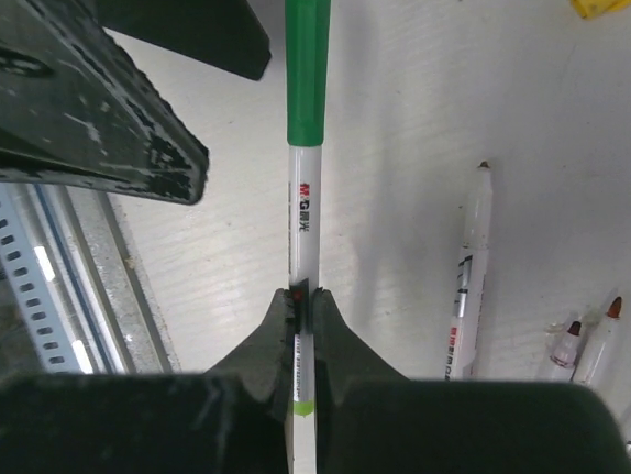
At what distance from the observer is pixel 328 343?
9.5cm

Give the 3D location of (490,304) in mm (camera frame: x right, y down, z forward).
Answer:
(68, 26, 166)

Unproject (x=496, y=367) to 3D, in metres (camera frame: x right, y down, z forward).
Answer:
(0.073, 0.053, 0.170)

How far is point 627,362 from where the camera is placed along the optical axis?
15.2 cm

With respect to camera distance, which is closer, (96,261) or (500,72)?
(500,72)

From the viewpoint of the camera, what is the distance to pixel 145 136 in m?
0.09

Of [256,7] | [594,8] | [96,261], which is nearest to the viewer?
[594,8]

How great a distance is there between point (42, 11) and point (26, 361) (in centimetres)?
31.0

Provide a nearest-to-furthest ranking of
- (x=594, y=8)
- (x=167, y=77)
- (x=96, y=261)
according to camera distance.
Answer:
(x=594, y=8) → (x=167, y=77) → (x=96, y=261)

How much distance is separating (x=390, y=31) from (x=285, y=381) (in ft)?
0.44

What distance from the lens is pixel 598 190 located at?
0.14 m

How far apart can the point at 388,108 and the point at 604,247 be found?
0.297 feet

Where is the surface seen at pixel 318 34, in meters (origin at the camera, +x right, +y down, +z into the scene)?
(0.001, -0.053, 0.113)

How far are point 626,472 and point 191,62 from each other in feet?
0.67

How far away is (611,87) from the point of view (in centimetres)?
13.7

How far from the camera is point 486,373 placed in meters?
0.17

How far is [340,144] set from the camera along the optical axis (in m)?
0.17

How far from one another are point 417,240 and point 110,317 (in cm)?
19.2

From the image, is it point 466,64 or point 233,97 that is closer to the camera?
point 466,64

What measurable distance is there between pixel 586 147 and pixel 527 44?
0.04 metres

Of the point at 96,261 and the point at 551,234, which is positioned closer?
the point at 551,234

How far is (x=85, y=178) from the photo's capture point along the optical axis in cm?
8.9

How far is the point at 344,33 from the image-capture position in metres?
0.16
